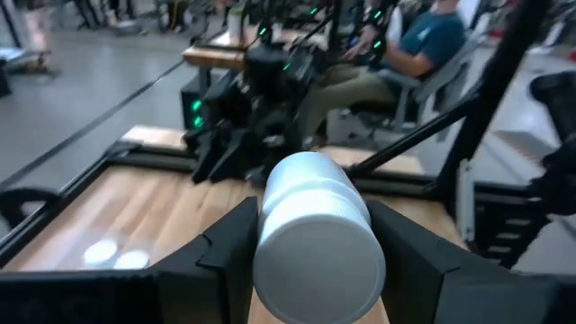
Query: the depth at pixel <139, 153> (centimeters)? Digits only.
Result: 66.8
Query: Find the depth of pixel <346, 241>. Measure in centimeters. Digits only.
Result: 8.3
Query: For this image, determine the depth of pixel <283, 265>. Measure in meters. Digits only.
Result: 0.084
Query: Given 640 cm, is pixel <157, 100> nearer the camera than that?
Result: Yes
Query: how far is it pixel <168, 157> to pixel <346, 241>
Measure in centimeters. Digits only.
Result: 66.0
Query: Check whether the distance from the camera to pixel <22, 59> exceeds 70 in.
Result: Yes
